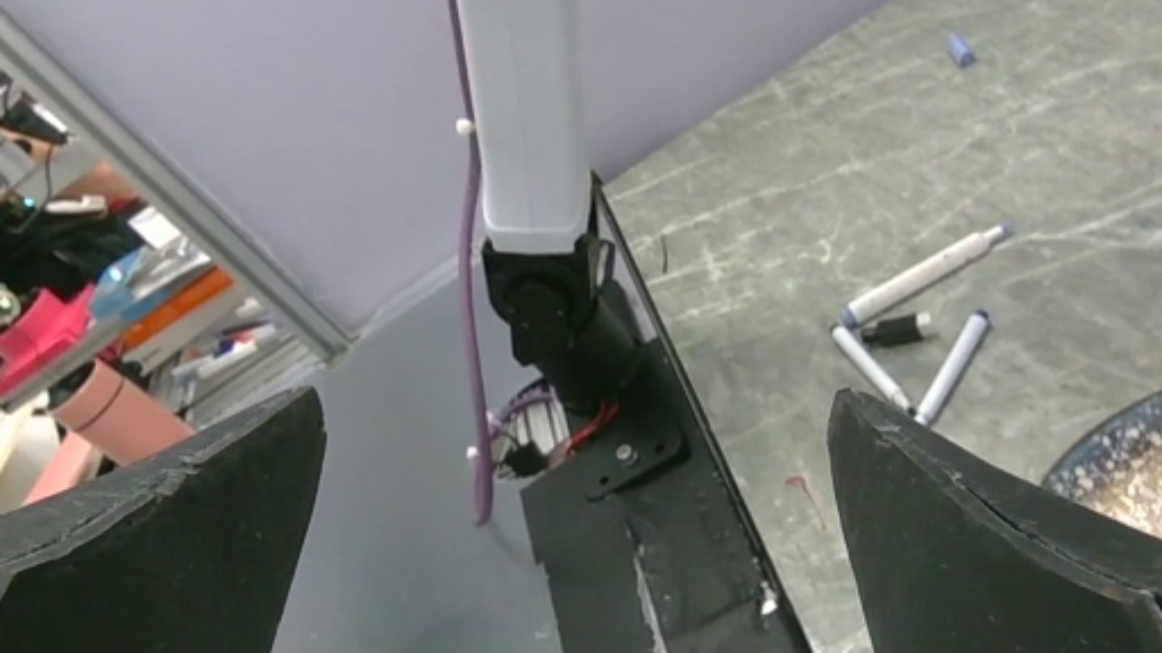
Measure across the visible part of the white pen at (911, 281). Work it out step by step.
Real size ≈ 11.1 cm
Opposite edges: (843, 319), (1010, 227)
Size in pixels = sqrt((1010 - 843)^2 + (319 - 227)^2) = 191 px
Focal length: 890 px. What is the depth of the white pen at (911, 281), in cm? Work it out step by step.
Depth = focal length * real size / size in pixels = 890 * 11.1 / 191 = 51.7 cm
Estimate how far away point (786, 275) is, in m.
0.605
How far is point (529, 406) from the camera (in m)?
0.642
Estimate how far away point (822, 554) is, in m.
0.446
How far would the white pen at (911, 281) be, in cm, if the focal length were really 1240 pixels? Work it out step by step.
Depth = focal length * real size / size in pixels = 1240 * 11.1 / 191 = 72.1 cm
